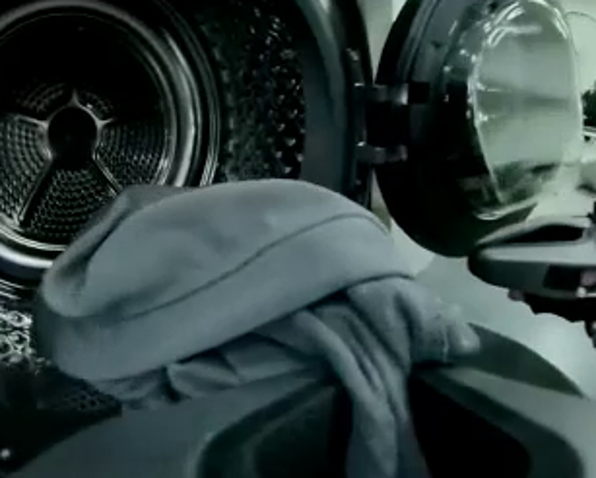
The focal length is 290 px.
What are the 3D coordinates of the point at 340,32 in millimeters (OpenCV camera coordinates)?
(32, -203, 249)

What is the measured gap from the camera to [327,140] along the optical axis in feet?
1.05

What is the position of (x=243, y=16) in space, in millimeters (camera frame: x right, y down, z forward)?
(-108, -359, 421)

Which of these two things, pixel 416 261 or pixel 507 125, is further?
pixel 416 261

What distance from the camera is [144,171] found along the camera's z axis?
604mm

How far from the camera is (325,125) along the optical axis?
31.6cm

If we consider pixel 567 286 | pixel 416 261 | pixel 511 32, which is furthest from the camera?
pixel 416 261

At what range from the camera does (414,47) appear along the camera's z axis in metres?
0.24

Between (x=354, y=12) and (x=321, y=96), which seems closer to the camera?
(x=354, y=12)

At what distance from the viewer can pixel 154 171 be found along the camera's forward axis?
0.62 m

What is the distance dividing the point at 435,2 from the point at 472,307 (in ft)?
2.02

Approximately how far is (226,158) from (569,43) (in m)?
0.69

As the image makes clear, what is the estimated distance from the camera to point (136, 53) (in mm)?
512

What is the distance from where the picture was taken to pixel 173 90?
57.9 cm

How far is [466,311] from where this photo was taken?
58.9 centimetres

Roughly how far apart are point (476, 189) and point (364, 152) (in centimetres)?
15.6

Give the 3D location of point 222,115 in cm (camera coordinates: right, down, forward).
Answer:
(-17.5, -26.8, 63.3)

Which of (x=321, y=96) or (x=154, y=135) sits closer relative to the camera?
(x=321, y=96)

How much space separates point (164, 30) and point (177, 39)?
33 mm

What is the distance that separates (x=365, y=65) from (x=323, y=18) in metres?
0.07

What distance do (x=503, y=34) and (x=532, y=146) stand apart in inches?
7.02

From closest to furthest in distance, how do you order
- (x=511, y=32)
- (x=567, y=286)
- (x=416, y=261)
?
1. (x=567, y=286)
2. (x=511, y=32)
3. (x=416, y=261)

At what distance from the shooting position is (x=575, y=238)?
0.505 feet
